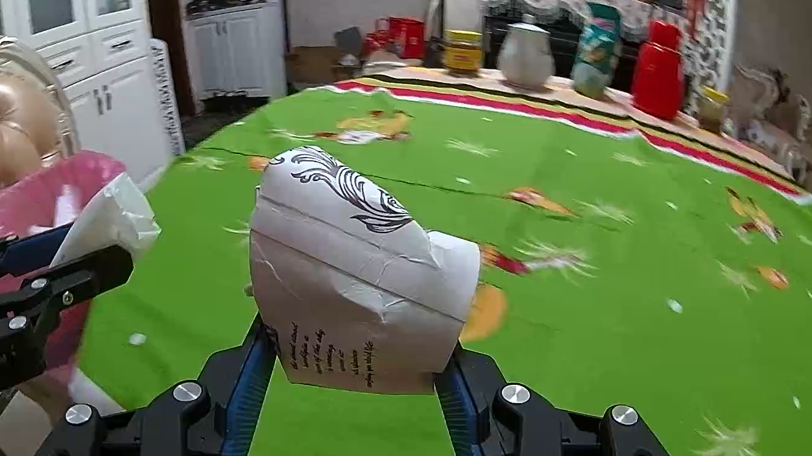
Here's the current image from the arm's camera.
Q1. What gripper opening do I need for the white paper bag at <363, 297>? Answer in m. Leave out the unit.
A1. 0.058

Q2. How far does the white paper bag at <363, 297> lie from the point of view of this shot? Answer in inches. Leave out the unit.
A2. 3.6

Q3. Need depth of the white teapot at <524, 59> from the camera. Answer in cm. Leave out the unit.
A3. 69.6

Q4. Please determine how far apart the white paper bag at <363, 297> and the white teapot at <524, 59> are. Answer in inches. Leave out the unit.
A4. 31.6

